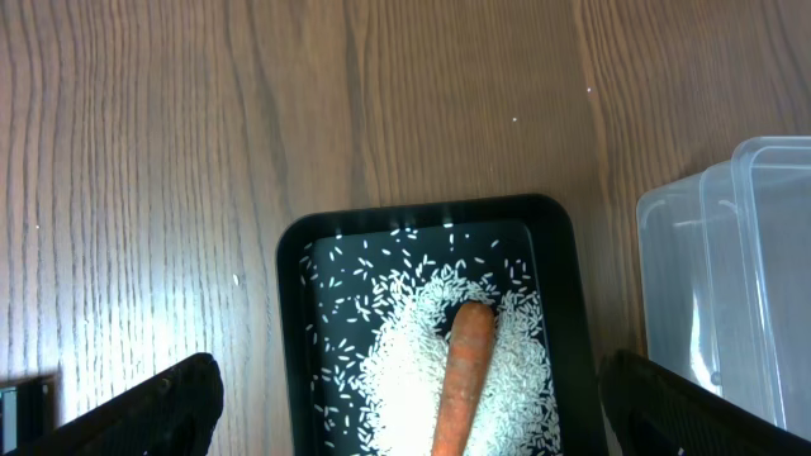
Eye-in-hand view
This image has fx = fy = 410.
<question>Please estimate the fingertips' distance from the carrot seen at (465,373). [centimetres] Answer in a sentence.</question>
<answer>Measured at the fingertips, my distance to the carrot seen at (465,373) is 17.5 cm.</answer>
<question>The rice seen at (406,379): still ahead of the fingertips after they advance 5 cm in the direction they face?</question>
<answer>Yep</answer>
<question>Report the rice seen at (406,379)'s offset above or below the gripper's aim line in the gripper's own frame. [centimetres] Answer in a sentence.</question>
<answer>The up/down offset of the rice seen at (406,379) from the tool axis, in the gripper's frame, is 13.9 cm down.</answer>
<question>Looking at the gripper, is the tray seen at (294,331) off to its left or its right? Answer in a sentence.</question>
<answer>To center on the tray seen at (294,331), the arm must translate left.</answer>
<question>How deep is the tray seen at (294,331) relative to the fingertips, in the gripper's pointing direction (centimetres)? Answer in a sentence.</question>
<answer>Only counting the approach direction, the tray seen at (294,331) is forward of the fingertip plane by 12.9 cm.</answer>
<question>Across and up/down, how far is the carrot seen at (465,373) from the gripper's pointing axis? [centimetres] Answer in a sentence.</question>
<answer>Aligning the claw with the carrot seen at (465,373) in the gripper's own frame takes 3.6 cm right and 12.2 cm down.</answer>
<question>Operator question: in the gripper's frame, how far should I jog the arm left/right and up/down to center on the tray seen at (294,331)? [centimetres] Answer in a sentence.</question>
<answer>To line the gripper up with the tray seen at (294,331) in its own frame, it should move 7.0 cm left and 9.6 cm down.</answer>
